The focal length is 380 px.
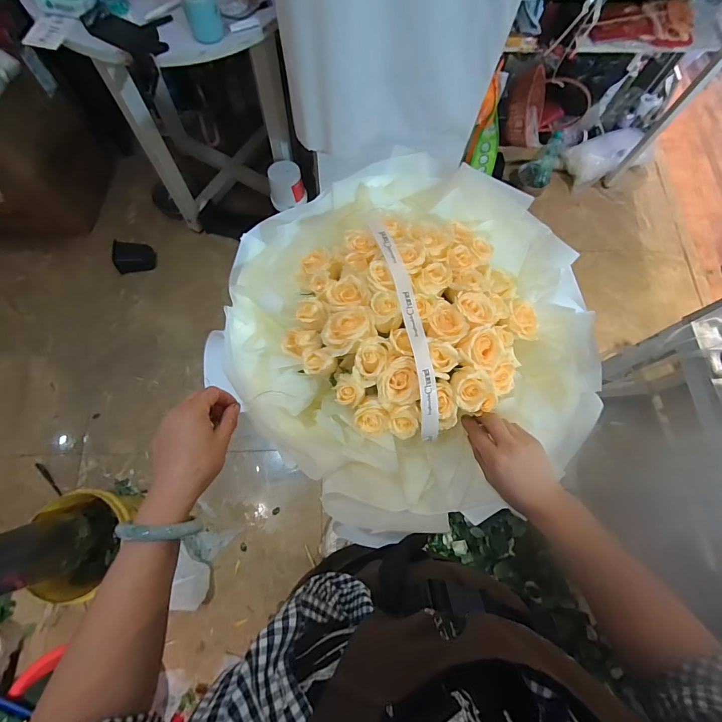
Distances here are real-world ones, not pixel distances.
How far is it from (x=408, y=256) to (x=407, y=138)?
2.409ft

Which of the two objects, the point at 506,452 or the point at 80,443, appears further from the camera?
the point at 80,443

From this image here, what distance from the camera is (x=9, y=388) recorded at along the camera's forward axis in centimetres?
124.8

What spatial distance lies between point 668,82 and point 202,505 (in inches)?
96.89

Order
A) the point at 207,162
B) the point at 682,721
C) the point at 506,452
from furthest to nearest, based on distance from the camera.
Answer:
the point at 207,162 > the point at 506,452 > the point at 682,721

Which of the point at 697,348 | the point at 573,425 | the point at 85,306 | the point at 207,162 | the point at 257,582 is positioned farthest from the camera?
the point at 207,162

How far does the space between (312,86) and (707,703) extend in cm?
112.6

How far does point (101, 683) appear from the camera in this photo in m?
0.271

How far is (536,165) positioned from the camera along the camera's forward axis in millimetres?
1592

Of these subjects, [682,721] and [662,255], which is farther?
[662,255]

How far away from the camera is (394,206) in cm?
55.1

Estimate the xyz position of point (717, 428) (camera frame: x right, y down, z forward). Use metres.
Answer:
(0.696, 0.131, 0.751)

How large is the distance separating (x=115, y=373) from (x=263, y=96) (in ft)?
3.268

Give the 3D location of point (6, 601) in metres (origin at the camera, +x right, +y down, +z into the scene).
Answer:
(-0.997, 0.677, 1.080)

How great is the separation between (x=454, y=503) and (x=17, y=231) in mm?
1785

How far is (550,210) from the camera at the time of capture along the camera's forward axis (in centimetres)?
157.6

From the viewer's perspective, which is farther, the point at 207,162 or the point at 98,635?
the point at 207,162

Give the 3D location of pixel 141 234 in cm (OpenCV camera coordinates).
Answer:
(-81.6, -47.0, 143.0)

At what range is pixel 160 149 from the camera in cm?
118.3

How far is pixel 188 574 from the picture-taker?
1080mm

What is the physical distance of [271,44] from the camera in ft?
3.225

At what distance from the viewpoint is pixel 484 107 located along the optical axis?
3.866 feet

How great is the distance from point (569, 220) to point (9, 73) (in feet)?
6.210
